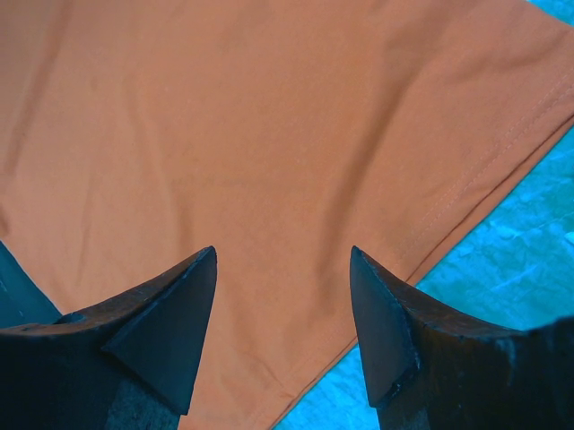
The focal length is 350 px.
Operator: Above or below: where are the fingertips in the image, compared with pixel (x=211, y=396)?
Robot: above
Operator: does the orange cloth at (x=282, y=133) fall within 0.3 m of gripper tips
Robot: yep
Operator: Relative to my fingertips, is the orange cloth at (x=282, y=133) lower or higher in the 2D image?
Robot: higher
